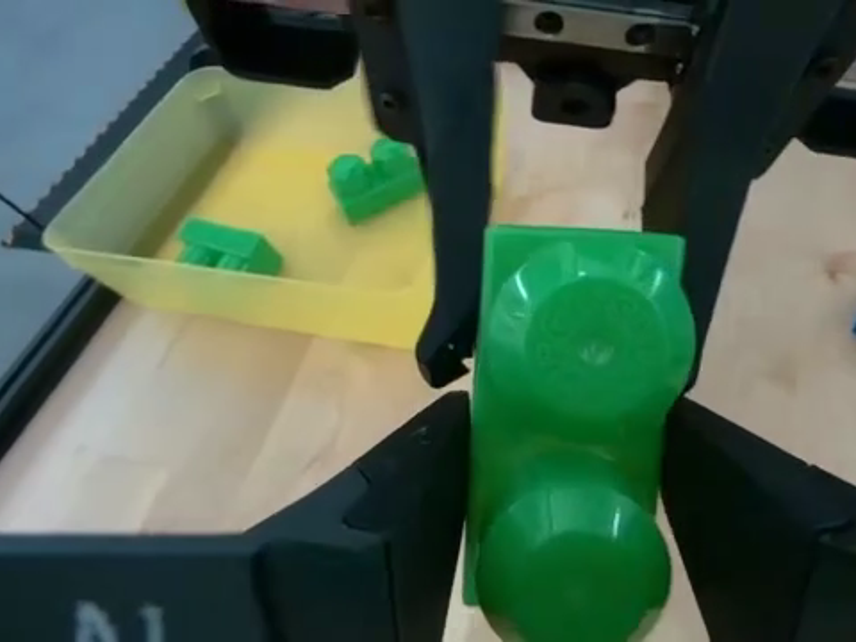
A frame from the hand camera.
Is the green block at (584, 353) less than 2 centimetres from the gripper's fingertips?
no
